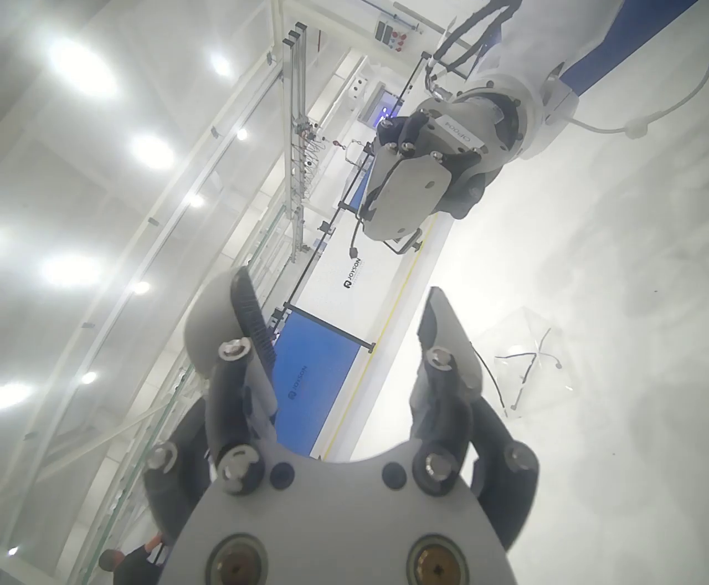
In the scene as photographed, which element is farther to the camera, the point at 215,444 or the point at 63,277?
the point at 63,277

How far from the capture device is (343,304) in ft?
10.887

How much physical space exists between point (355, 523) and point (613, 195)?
0.423 meters

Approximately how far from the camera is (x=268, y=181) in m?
6.895

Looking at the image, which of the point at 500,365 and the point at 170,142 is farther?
the point at 170,142

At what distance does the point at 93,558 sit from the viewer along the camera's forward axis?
432.9 cm

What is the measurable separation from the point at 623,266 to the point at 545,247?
12.7cm

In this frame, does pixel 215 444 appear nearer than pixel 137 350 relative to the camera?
Yes

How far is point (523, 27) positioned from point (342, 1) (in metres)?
5.249

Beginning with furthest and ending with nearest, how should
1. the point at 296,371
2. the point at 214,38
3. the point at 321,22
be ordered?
1. the point at 214,38
2. the point at 321,22
3. the point at 296,371

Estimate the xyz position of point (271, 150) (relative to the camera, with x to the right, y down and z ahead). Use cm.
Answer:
(-176.0, -336.6, 622.0)

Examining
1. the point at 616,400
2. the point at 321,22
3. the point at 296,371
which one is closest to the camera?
the point at 616,400

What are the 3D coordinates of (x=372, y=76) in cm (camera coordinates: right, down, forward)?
(60.4, -476.6, 566.9)

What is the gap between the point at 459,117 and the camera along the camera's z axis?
184 millimetres

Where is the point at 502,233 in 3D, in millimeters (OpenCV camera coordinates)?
(295, -110, 489)

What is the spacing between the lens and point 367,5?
3.476 metres

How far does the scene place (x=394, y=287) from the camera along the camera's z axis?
3.456 metres

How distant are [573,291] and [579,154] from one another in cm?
24.9

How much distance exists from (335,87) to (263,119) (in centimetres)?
196.9

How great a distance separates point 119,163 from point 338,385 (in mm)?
4746

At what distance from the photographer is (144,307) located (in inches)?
182.58

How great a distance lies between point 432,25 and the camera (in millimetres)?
3433

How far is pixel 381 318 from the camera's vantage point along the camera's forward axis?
3.391 metres
